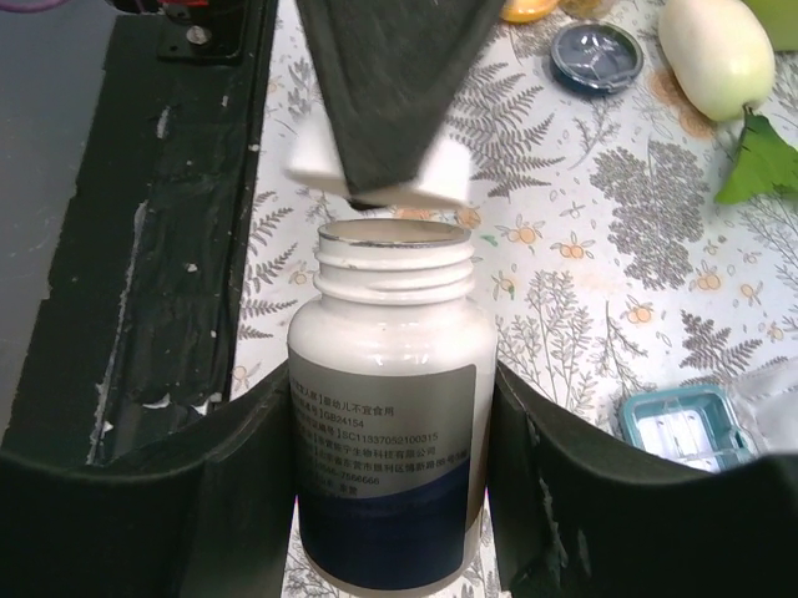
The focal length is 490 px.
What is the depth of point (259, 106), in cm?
38.9
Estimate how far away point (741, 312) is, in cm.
33.0
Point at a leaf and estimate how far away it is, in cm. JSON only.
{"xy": [766, 162], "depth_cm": 33.6}
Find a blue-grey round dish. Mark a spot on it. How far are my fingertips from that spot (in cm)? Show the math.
Where the fingertips would meet: pixel (394, 367), depth ≈ 14.9 cm
Blue-grey round dish: pixel (596, 59), depth ≈ 39.7 cm
Ahead = object depth − fingertip depth = 39.7 − 14.9 = 24.8 cm
Right of the fingertips ≈ 16.3 cm
Down from the fingertips ≈ -22.0 cm
Distance = √(ahead² + right² + down²) = √(24.8² + 16.3² + (-22.0)²) = 36.9 cm
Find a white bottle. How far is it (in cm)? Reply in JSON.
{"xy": [392, 351], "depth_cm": 9.8}
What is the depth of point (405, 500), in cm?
10.5
